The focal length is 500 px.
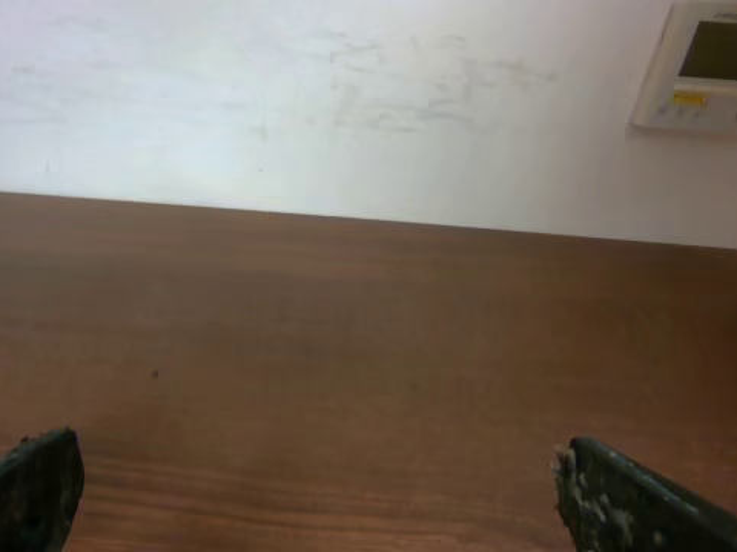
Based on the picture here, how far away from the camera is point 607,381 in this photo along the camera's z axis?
40.6cm

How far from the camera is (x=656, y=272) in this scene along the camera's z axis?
0.591 m

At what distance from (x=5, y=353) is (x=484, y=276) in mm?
436

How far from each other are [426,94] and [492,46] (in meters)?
0.082

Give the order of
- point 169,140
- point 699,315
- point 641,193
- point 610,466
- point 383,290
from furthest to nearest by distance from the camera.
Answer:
point 641,193
point 169,140
point 699,315
point 383,290
point 610,466

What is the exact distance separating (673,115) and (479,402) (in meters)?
0.426

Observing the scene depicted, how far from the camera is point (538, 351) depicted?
1.409 feet

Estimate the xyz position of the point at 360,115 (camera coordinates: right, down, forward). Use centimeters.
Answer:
(-1.1, -18.4, 57.2)

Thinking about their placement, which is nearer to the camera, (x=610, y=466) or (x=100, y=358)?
(x=610, y=466)

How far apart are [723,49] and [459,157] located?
0.915ft

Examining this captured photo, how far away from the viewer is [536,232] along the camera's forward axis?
0.655 metres

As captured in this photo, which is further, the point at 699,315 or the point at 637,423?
the point at 699,315

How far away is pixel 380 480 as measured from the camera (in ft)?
0.965

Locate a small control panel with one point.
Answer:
(720, 62)

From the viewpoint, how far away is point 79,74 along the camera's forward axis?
531mm

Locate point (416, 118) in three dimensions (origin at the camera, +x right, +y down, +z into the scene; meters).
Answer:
(0.054, -0.180, 0.577)

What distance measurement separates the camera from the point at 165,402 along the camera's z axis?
0.323m

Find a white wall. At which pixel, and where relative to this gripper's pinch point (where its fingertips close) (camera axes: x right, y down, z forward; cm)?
(298, 92), offset (-7.1, -24.1, 46.1)

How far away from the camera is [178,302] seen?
42.5 centimetres
